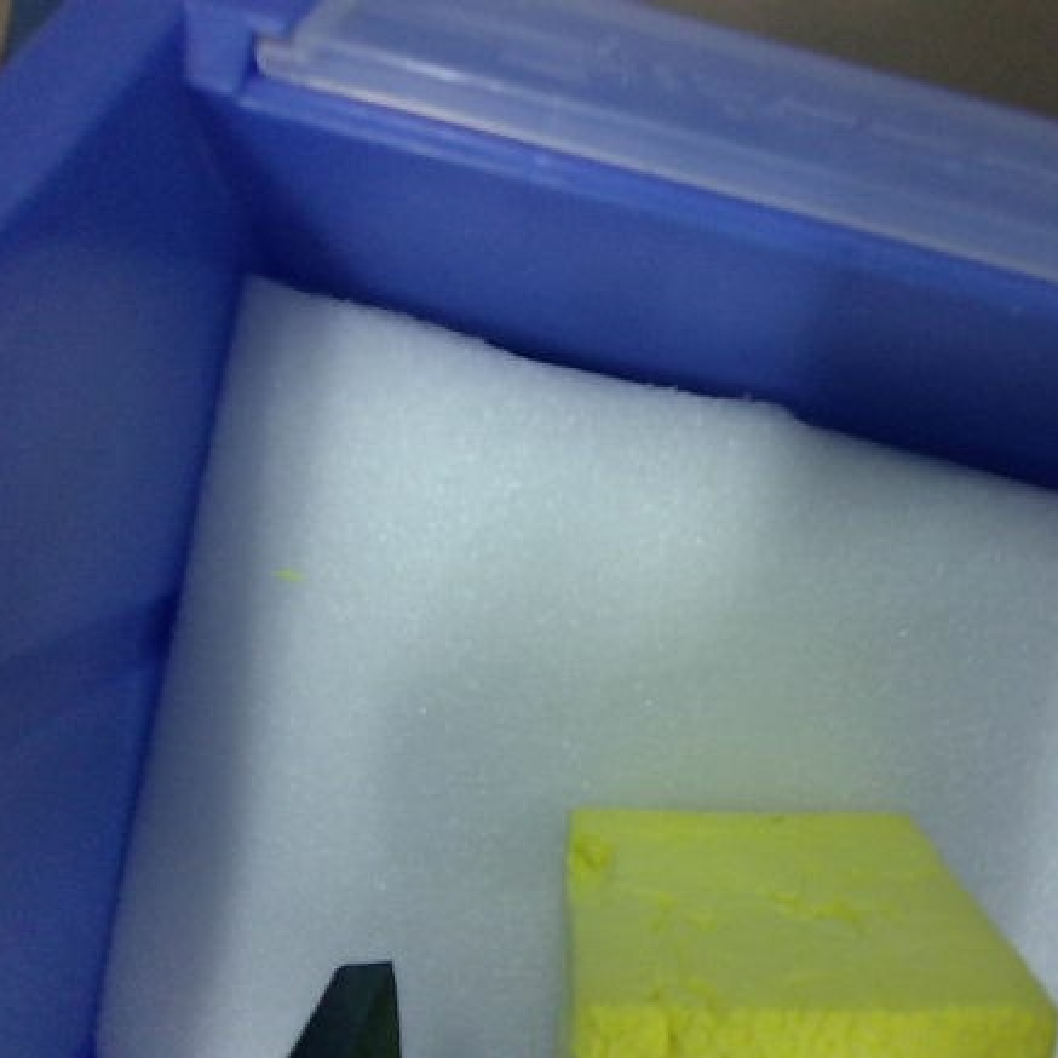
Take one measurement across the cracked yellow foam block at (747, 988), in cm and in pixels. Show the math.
True span ≈ 6.0 cm
Endpoints: (569, 985), (1041, 993)
Span in pixels = √((1041 − 569)² + (993 − 985)²) = 472 px
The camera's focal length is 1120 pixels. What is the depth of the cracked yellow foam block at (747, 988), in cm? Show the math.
Depth = focal length × true span ÷ span in pixels = 1120 × 6.0 ÷ 472 = 14.2 cm
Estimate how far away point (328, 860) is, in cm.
19.9
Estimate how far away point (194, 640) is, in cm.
18.8
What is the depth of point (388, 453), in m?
0.182
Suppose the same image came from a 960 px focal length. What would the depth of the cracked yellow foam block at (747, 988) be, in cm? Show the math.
Depth = focal length × true span ÷ span in pixels = 960 × 6.0 ÷ 472 = 12.2 cm
